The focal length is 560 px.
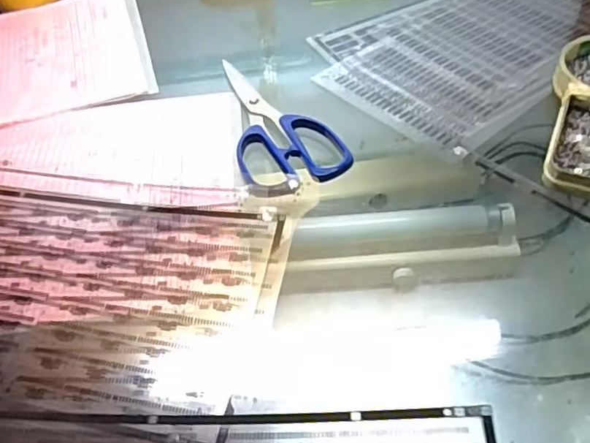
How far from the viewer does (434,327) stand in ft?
1.67

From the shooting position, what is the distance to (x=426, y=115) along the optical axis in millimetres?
435

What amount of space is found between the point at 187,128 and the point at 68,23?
0.788 ft

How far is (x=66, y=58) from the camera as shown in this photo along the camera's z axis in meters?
0.53

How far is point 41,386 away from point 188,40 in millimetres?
555

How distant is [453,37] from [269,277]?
0.31 meters

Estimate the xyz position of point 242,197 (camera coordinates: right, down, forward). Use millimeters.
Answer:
(-36, -16, 379)

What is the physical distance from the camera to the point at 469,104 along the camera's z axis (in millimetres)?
443

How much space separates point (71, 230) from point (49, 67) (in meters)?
0.23

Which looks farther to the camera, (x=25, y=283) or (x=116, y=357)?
(x=25, y=283)

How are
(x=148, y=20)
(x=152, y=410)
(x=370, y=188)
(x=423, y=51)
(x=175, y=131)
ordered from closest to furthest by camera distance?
(x=152, y=410) < (x=175, y=131) < (x=423, y=51) < (x=370, y=188) < (x=148, y=20)

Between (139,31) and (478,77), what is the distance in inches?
13.05

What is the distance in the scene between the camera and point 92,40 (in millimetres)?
551

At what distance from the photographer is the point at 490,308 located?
522 millimetres

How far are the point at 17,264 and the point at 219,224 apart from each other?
0.443 feet

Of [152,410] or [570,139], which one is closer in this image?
[152,410]

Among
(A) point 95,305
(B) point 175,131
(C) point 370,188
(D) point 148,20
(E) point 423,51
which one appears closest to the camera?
(A) point 95,305

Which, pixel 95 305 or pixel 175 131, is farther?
pixel 175 131

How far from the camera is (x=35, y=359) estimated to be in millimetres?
313

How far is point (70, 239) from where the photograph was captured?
14.60 inches

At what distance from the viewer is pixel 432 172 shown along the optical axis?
597mm

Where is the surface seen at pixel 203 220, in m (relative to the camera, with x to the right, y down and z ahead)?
(-0.062, -0.001, 0.371)

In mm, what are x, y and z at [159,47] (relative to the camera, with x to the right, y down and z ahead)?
(-181, -232, 730)
